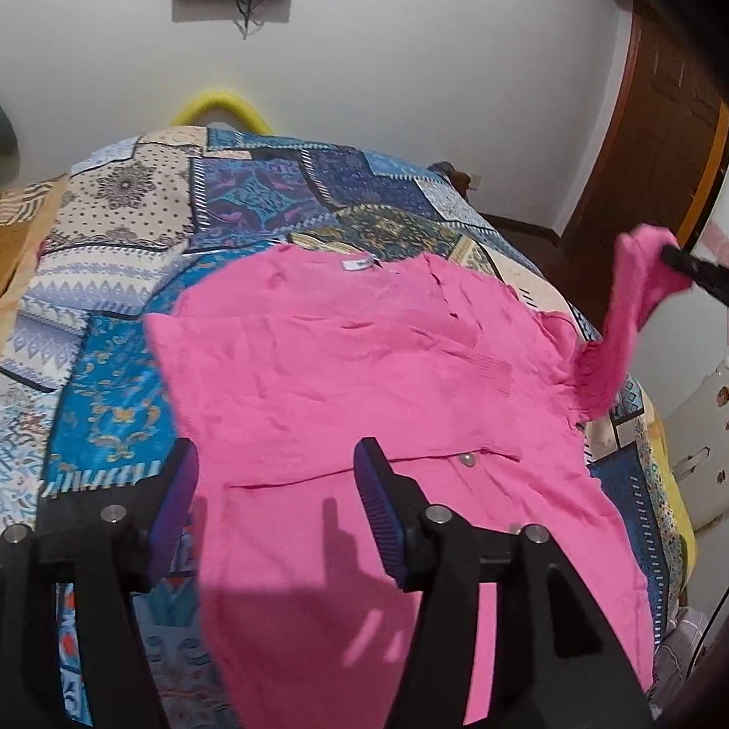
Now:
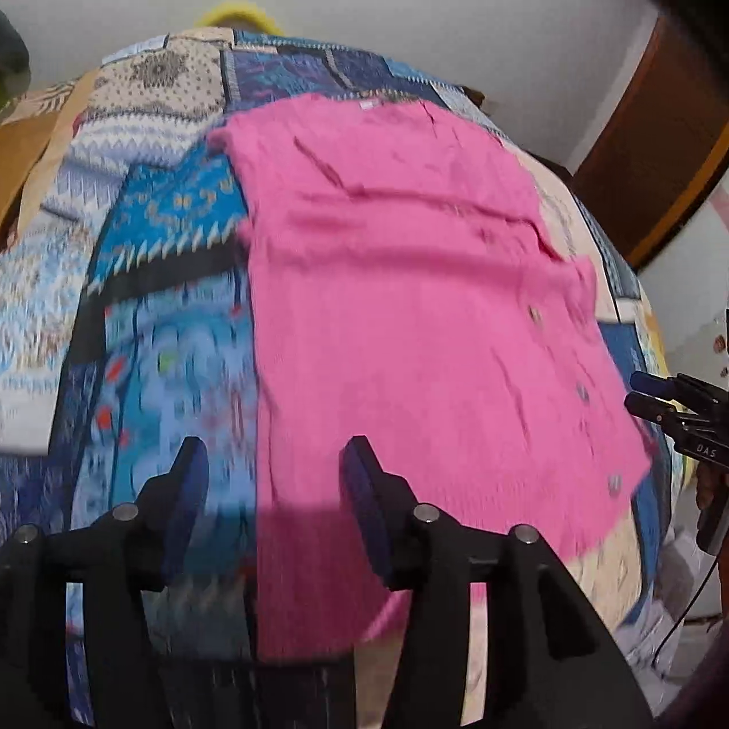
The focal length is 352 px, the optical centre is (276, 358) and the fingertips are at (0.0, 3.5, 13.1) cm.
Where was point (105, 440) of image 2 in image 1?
[71, 666]
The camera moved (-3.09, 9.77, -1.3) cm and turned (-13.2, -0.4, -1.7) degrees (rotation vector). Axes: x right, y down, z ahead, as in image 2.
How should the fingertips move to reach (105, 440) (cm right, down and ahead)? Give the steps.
Same point in image 1: (71, 666)
Lens distortion: too large to triangulate
Depth by eye ≈ 16.3 cm
Right of the camera ≈ -8.9 cm
Down from the camera ≈ 4.2 cm
Offset = (right, down, depth) − fingertips = (-8.9, 4.2, 16.3) − (0.0, 3.5, 13.1) = (-8.9, 0.7, 3.2) cm
Would closing now pinch that exact spot? no
